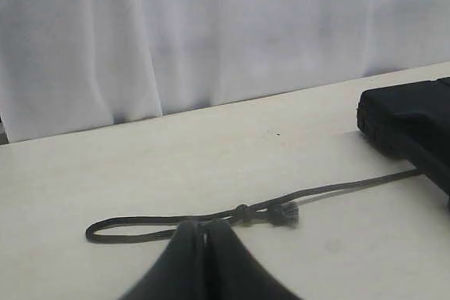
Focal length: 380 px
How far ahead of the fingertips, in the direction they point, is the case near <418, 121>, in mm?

323 mm or so.

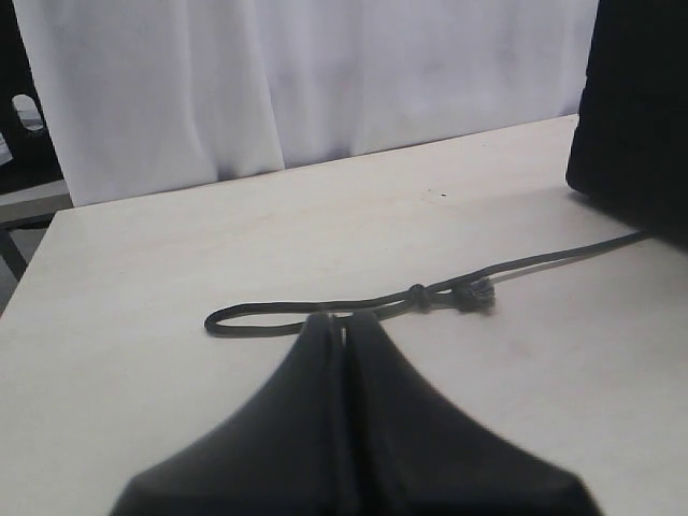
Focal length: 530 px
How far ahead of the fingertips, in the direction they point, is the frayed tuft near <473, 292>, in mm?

271 mm or so.

